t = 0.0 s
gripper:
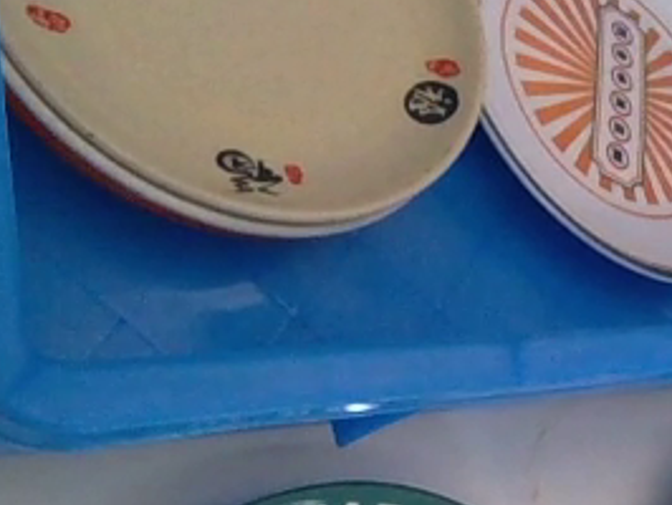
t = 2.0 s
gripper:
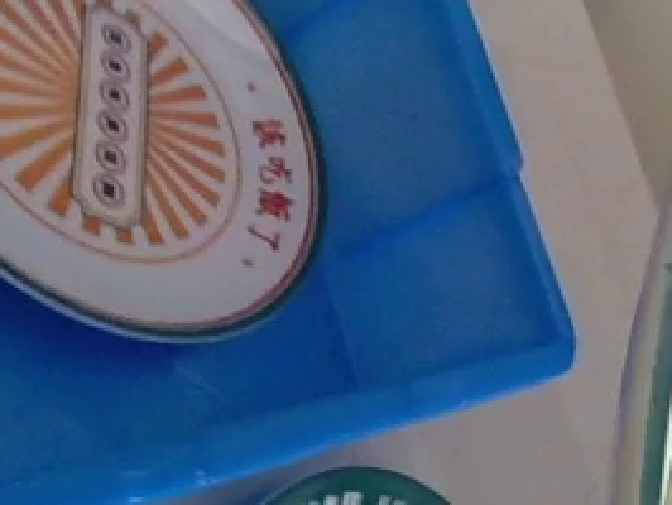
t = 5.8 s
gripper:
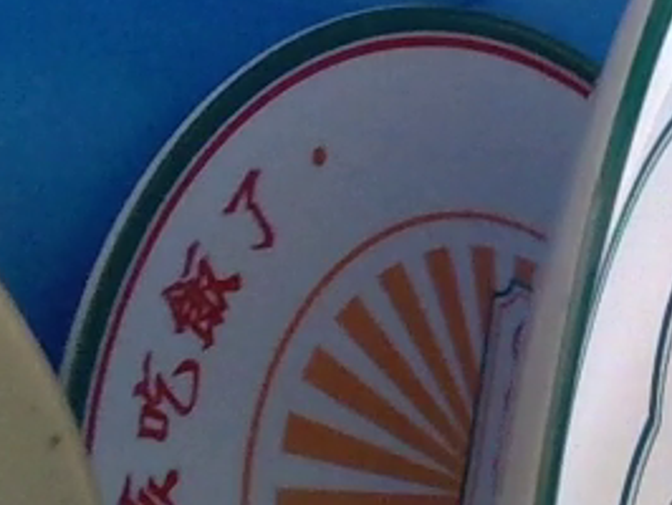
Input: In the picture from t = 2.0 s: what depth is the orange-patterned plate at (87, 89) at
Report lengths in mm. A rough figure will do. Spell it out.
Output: Three hundred forty-nine millimetres.
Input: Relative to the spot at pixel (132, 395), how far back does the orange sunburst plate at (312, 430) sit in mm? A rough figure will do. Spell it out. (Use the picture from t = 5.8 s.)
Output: Twenty-four millimetres.
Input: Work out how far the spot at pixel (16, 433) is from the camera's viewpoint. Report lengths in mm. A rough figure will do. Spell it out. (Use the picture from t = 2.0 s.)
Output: Two hundred ninety-three millimetres.
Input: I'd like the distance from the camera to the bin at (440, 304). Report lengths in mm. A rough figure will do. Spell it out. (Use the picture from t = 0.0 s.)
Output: Three hundred eighteen millimetres.
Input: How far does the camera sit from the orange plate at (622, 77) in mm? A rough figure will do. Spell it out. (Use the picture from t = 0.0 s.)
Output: Three hundred ninety millimetres.
